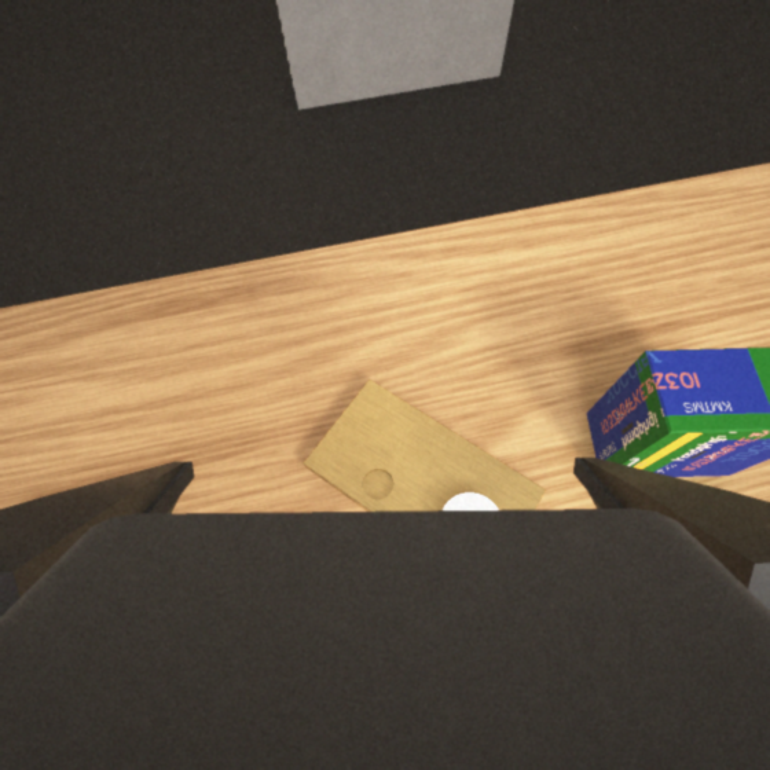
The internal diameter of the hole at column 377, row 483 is 16mm.
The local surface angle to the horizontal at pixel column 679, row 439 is 89 degrees.
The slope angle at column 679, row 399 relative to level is 0 degrees.
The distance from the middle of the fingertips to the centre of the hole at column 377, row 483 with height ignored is 25mm.
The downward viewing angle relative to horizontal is 65 degrees.
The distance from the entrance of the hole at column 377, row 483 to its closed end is 4mm.
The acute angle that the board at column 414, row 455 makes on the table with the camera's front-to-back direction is 52 degrees.
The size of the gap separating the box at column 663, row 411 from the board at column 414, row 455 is 32mm.
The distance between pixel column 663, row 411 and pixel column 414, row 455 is 115mm.
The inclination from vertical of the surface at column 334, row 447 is 90 degrees.
